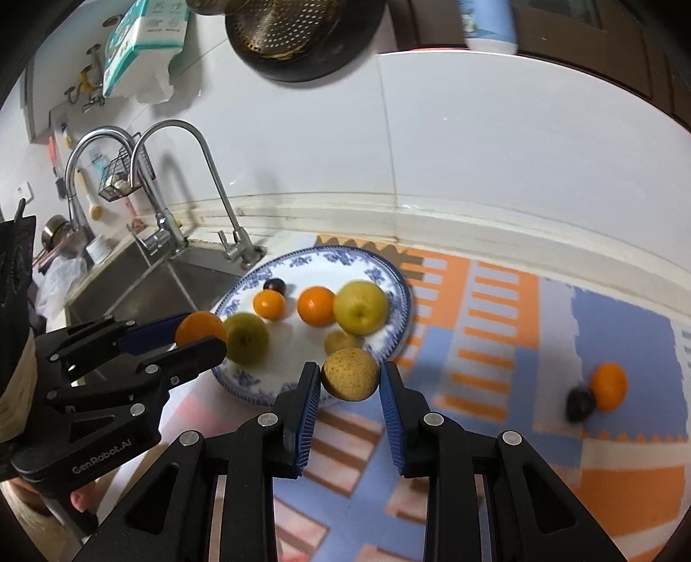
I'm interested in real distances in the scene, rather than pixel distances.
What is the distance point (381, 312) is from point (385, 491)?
0.141 meters

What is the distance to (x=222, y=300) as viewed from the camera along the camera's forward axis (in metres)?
0.325

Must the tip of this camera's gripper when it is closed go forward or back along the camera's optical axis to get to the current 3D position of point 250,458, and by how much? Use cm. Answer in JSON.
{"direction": "back", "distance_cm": 7.4}

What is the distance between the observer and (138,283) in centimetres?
46.5

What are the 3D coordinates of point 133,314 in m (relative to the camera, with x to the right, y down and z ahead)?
(-0.413, 0.032, 0.384)

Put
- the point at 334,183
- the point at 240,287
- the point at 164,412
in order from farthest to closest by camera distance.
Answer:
1. the point at 334,183
2. the point at 240,287
3. the point at 164,412

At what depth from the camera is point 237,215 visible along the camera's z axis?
477 mm

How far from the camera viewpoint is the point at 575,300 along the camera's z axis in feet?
0.714

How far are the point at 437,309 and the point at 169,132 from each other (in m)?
0.635

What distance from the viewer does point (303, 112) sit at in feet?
0.941

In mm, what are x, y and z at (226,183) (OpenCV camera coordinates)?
(-242, -223, 447)

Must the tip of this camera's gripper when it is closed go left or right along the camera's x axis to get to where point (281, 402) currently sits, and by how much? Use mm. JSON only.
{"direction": "left", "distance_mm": 25}

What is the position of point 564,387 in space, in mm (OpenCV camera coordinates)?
(182, 76, 161)

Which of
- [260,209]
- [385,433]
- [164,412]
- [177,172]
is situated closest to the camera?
[385,433]

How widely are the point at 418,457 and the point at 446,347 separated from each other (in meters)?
0.169

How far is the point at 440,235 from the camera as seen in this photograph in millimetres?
318

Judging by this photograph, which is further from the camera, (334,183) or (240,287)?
(334,183)

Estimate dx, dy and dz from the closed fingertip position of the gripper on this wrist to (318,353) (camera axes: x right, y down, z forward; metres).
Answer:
(-0.029, 0.014, 0.106)

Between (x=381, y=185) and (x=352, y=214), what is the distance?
0.060 meters

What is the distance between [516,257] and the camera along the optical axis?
27.9 cm

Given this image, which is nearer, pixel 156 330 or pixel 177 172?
pixel 156 330

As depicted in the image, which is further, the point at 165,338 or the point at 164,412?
the point at 164,412

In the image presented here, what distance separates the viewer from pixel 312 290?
251 mm

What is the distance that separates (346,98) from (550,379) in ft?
1.190

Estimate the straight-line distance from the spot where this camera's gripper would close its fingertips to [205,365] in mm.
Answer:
82

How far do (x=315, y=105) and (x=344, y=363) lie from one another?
1.047 feet

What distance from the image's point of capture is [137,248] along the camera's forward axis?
650 millimetres
